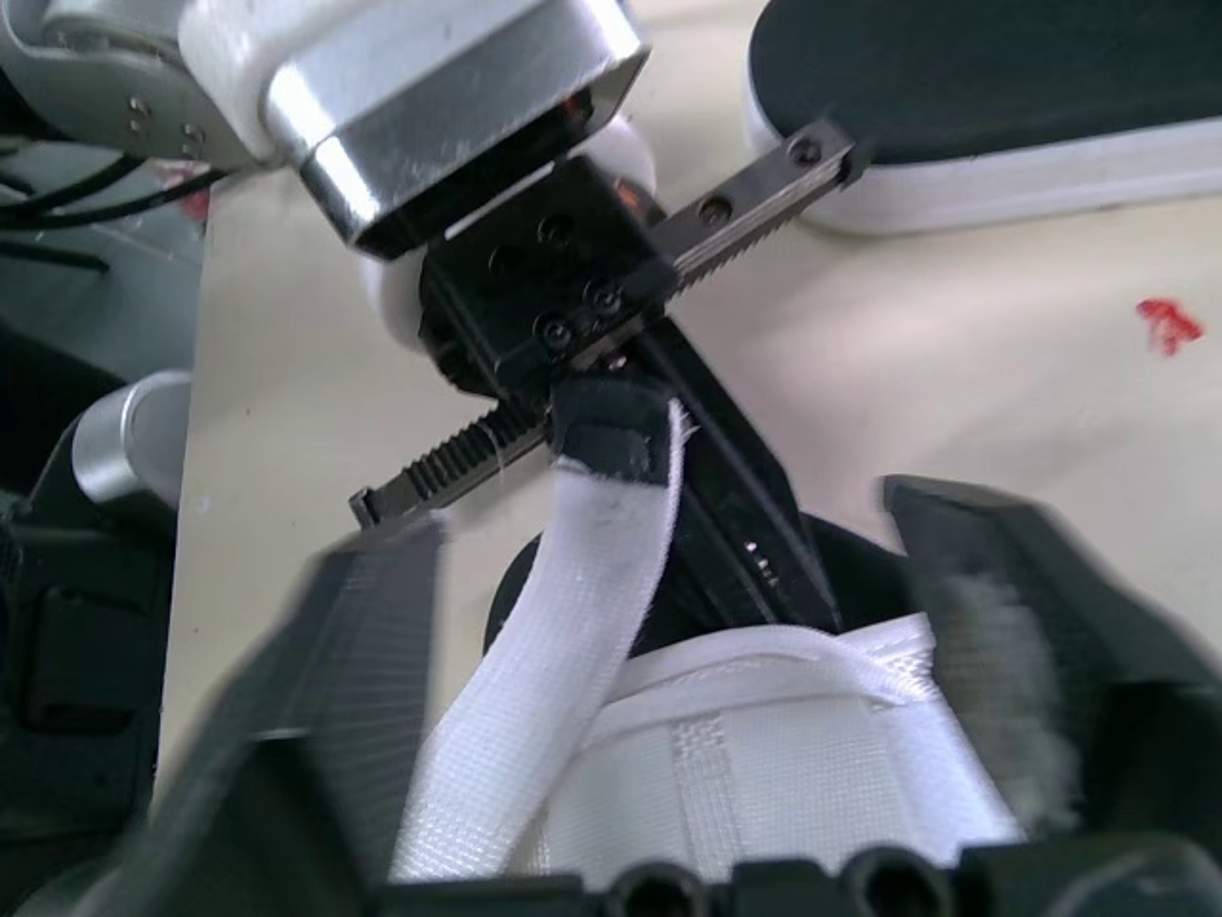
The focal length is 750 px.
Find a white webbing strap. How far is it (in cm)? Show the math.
Position in the image: (499, 749)
Endpoints: (505, 626), (615, 679)
Span in the image = √((615 - 505)² + (679 - 626)²) = 122 px
Physical span ≈ 1.7 cm
Depth = focal length × physical span / span in the image = 750 × 1.7 / 122 = 10.5 cm
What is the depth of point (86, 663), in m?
0.304
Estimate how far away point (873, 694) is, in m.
0.098
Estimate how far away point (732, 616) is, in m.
0.115
